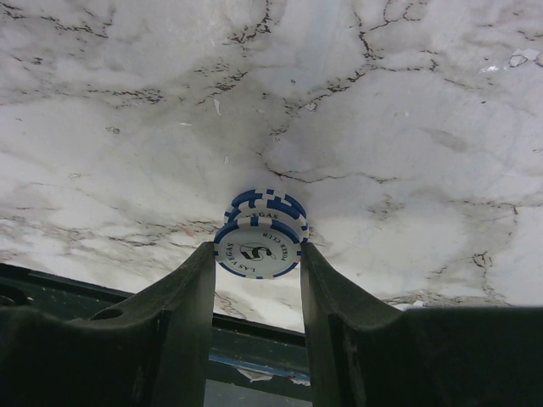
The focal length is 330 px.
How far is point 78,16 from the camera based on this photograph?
11.3 centimetres

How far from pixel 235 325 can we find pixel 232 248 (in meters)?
0.148

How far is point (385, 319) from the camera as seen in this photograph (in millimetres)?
66

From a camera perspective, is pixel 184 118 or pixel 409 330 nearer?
pixel 409 330

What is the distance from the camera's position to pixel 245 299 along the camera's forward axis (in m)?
0.231

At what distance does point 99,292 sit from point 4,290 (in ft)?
0.309

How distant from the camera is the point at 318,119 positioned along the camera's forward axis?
126 millimetres

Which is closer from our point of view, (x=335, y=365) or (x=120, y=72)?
(x=335, y=365)

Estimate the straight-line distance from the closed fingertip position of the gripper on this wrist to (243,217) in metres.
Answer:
0.018

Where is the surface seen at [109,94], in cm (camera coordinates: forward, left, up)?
(13.3, 6.6, 4.4)

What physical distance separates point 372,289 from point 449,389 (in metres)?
0.179

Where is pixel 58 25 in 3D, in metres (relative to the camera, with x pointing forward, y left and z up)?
(0.116, 0.076, 0.063)

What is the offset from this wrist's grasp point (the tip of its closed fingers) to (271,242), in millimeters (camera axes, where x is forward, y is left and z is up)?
(-8, -5, 4)

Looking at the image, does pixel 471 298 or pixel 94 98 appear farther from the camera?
pixel 471 298

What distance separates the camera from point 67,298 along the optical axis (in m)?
0.276

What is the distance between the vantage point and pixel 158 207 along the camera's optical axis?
177 millimetres

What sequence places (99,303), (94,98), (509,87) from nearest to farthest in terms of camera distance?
1. (509,87)
2. (94,98)
3. (99,303)

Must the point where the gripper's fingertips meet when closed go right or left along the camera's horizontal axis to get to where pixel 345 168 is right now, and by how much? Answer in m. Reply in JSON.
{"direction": "right", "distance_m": 0.036}

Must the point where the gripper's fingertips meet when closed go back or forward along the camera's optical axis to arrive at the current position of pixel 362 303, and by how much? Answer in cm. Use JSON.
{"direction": "back", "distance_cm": 7.0}

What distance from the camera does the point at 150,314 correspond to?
73 millimetres

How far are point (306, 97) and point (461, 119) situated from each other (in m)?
0.056

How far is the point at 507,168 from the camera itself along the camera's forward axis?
129 millimetres

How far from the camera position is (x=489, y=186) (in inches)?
5.35

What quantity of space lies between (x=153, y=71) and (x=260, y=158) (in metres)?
0.053

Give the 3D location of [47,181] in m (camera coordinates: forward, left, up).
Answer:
(0.175, 0.121, 0.013)

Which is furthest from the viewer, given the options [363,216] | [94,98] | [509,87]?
[363,216]

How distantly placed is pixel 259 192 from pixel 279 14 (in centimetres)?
7.5
